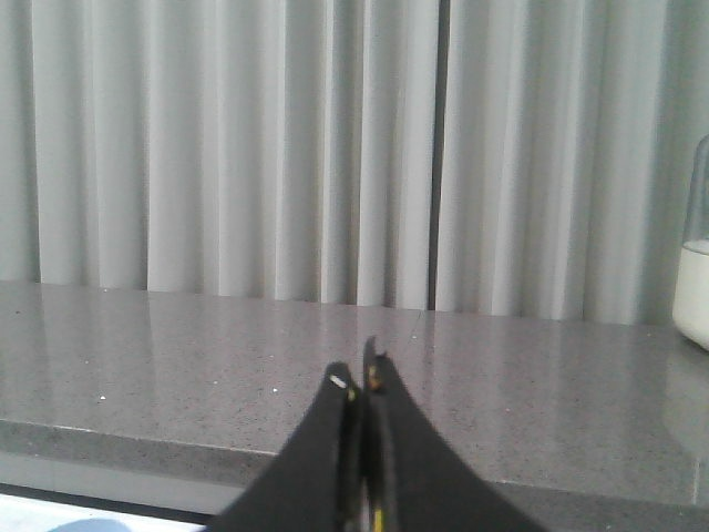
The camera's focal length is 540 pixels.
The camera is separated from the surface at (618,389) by 29.5 in.
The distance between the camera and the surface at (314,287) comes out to 49.2 in.
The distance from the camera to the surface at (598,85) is 40.7 in.
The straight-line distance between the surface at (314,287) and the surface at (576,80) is 26.9 in.
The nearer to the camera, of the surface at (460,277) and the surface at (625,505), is the surface at (625,505).
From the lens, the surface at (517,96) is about 41.2 in away.
